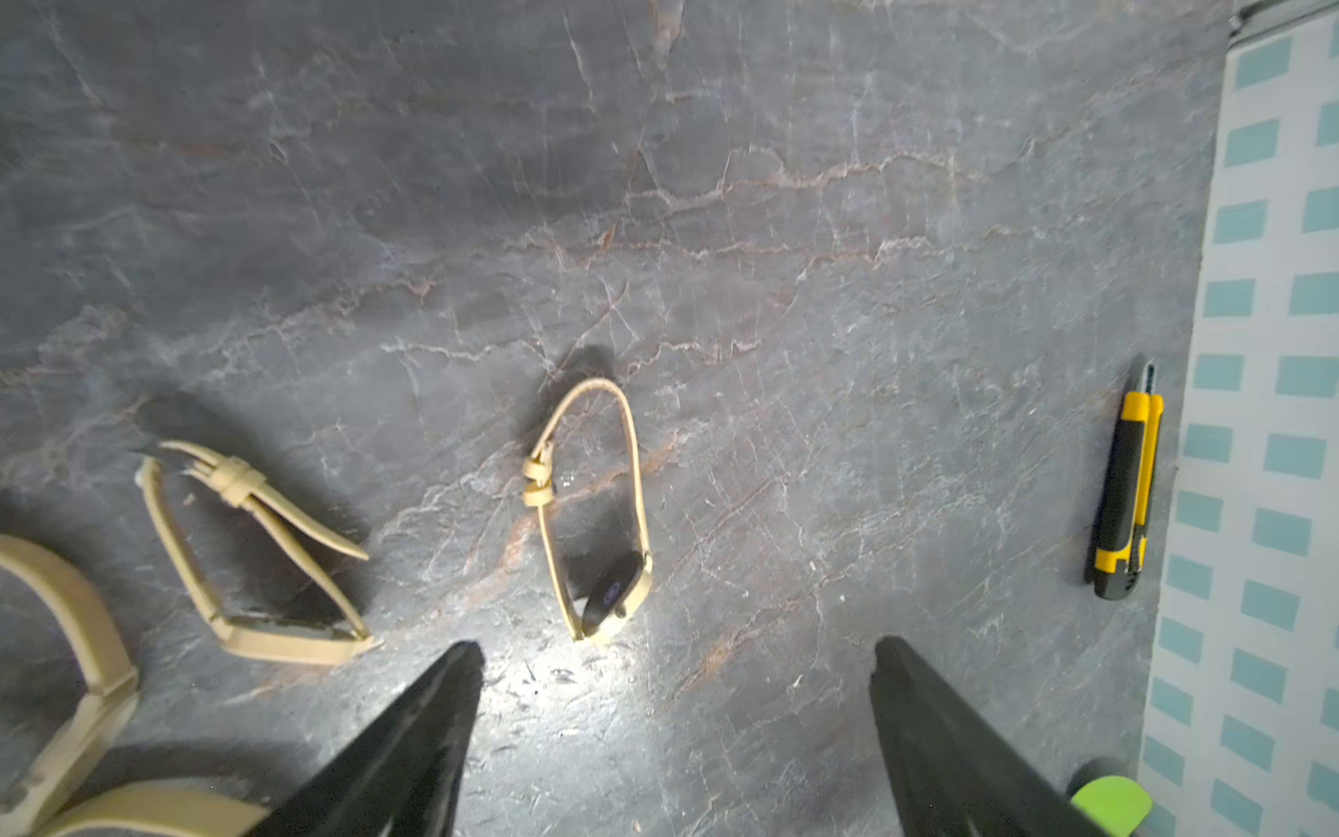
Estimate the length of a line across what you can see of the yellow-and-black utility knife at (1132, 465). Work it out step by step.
Real size ≈ 16.7 cm
Opposite edges: (1108, 599), (1151, 362)
Size in the image = √((1151 − 1108)² + (599 − 362)²) = 241 px
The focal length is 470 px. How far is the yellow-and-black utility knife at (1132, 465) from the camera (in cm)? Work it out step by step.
Depth = focal length × real size / size in the image = 470 × 16.7 / 241 = 32.6 cm
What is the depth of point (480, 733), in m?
0.190
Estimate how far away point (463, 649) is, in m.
0.094
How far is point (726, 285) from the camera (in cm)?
21.0
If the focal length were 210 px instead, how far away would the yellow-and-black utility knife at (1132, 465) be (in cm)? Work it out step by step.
Depth = focal length × real size / size in the image = 210 × 16.7 / 241 = 14.6 cm
